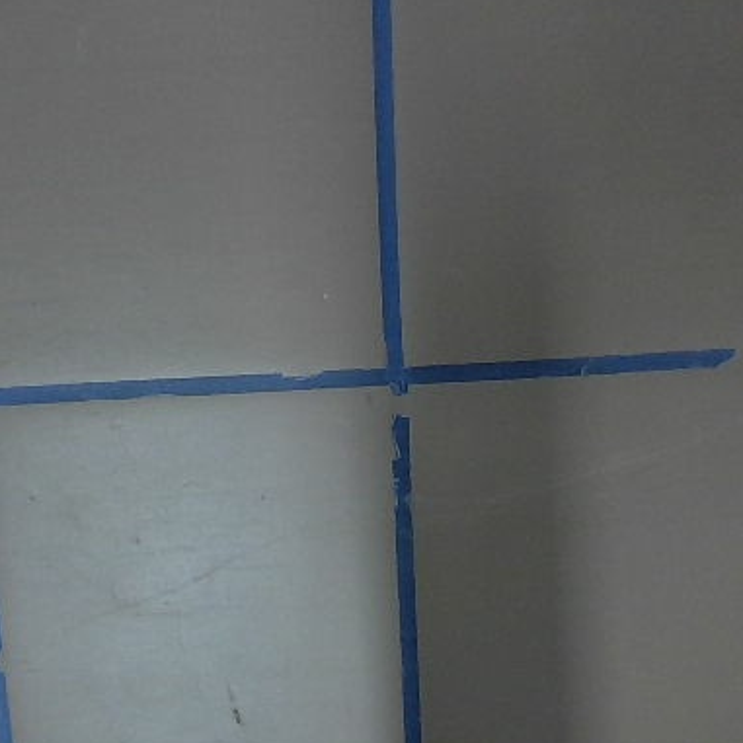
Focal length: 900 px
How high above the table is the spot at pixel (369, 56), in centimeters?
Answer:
0.0
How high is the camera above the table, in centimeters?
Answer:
50.2
